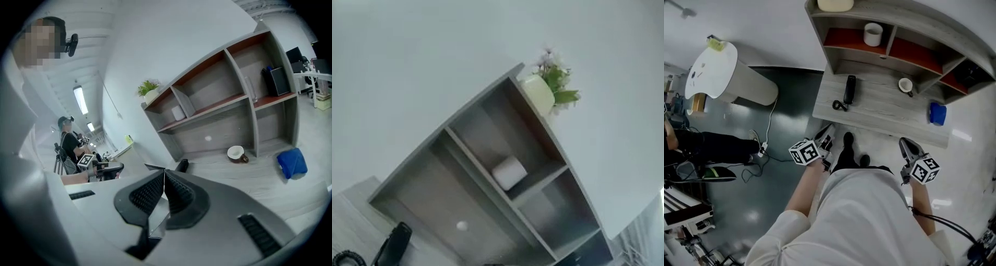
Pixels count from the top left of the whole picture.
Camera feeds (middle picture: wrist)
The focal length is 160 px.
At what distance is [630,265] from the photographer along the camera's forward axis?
2.724 m

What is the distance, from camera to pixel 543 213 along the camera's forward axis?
0.599 metres

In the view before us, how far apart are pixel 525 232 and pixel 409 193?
1.595 ft

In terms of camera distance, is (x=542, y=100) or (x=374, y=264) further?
(x=542, y=100)

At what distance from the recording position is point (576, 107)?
25.19 inches

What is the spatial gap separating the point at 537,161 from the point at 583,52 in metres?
0.497

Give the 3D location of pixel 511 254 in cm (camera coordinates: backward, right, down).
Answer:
(-58.1, 6.5, 51.7)

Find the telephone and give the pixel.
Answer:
[394,249]

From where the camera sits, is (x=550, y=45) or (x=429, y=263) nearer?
(x=429, y=263)

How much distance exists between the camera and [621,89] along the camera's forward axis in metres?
0.682

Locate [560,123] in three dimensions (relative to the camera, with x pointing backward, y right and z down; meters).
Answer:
(-0.626, 0.238, -0.044)

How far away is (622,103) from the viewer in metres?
0.680

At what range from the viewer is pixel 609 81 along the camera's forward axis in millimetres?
673

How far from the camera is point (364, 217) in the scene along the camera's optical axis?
33.0cm

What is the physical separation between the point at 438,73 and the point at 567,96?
43.3 centimetres

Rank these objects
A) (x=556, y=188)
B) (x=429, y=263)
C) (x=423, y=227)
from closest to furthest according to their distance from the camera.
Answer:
(x=429, y=263), (x=423, y=227), (x=556, y=188)

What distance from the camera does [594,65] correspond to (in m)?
0.665

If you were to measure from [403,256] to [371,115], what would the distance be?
1.665 ft
